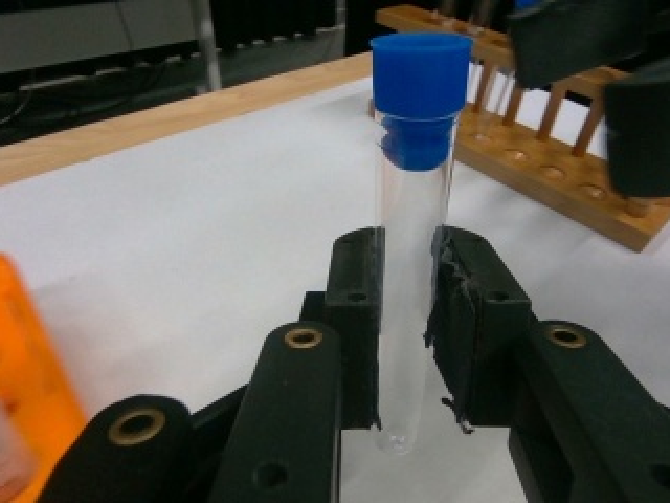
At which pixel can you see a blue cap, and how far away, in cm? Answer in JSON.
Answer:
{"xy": [421, 95], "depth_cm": 6.1}

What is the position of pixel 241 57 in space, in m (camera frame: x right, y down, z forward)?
(-0.440, -0.923, 2.196)

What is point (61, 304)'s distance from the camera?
0.760 feet

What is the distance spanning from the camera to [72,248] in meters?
0.263

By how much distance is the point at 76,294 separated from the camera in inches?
9.34

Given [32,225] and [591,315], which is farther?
[32,225]

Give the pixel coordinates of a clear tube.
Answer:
(409,260)

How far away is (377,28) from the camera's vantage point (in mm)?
1279

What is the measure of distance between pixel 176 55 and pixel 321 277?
2.110 metres

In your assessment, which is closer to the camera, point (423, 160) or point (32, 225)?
point (423, 160)

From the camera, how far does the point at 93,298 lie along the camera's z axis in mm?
235

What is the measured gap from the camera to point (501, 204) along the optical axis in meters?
0.305

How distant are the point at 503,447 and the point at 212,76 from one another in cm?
175.2

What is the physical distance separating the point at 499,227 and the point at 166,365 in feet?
0.680

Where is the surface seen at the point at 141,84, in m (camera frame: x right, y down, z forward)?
(-0.781, -0.675, 1.890)

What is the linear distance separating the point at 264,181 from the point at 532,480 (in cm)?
27.6

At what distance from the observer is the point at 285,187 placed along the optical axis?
31.2 cm

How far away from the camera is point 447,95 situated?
0.061m

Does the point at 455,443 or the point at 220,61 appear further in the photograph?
the point at 220,61
